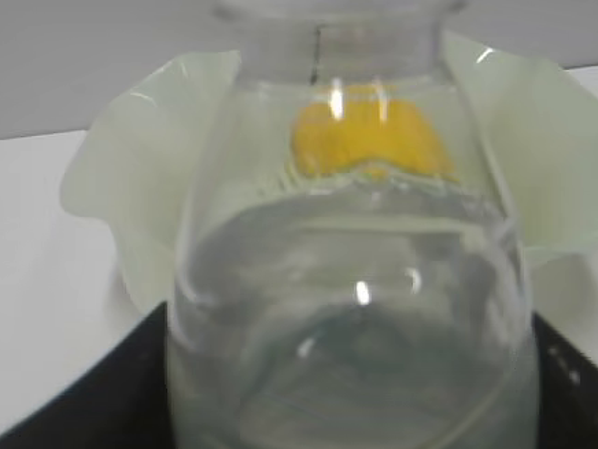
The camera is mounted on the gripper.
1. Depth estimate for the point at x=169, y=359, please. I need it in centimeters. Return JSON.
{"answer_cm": 10.3}
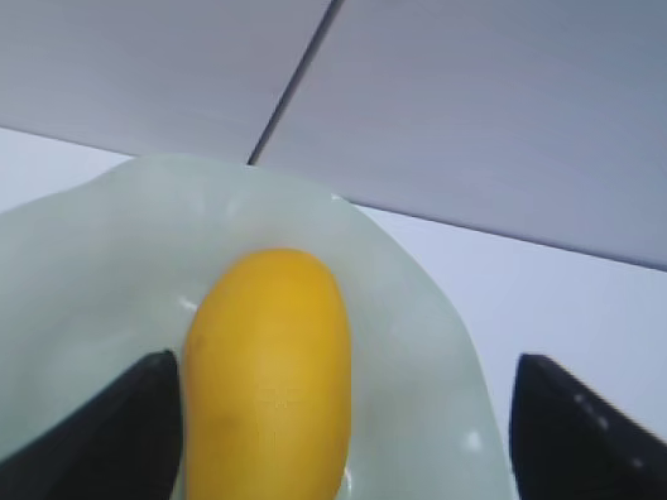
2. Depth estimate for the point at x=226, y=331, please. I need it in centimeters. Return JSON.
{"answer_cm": 22.4}
